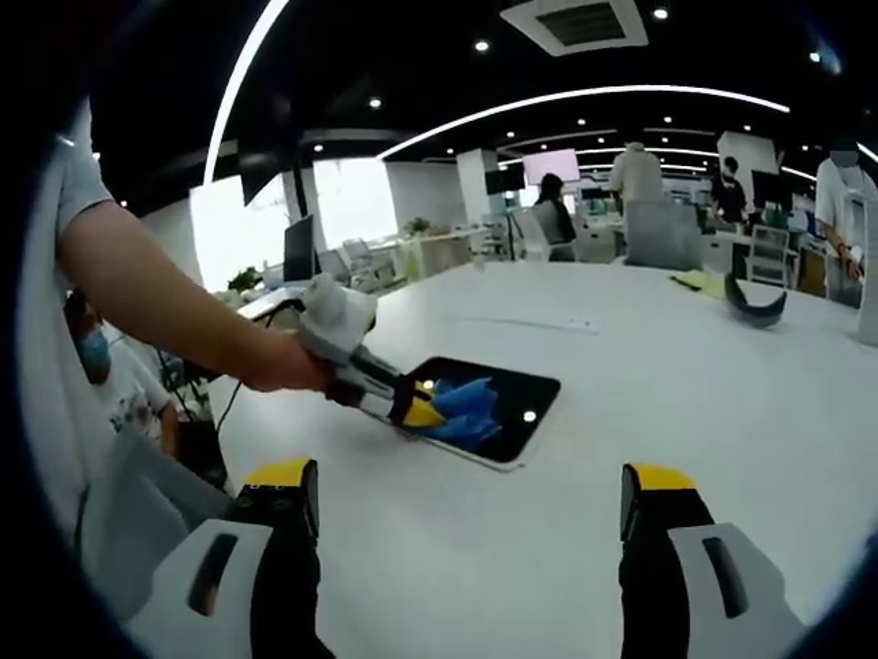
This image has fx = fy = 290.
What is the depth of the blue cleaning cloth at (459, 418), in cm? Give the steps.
Physical size ≈ 7.0 cm
Opposite edges: (457, 386), (461, 448)
Size in the image = √((461 − 457)² + (448 − 386)²) = 62 px
Depth = focal length × physical size ÷ size in the image = 290 × 7.0 ÷ 62 = 32.7 cm
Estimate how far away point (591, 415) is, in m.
0.30
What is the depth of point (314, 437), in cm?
34.1
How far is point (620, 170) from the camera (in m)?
1.69
